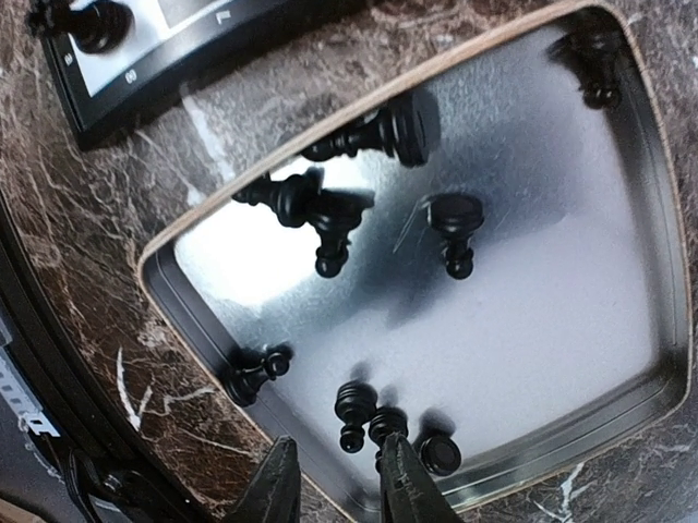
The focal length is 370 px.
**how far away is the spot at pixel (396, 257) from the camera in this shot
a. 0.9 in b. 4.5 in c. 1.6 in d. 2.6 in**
b

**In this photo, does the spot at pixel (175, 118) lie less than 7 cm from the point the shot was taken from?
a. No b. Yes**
a

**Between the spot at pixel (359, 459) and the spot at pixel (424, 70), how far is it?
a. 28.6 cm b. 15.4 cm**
b

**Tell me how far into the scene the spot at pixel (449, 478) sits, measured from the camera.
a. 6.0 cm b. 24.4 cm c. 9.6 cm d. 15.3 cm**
d

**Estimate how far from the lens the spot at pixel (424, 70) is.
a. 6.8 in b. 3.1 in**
b

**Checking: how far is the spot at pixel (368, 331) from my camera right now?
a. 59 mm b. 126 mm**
b

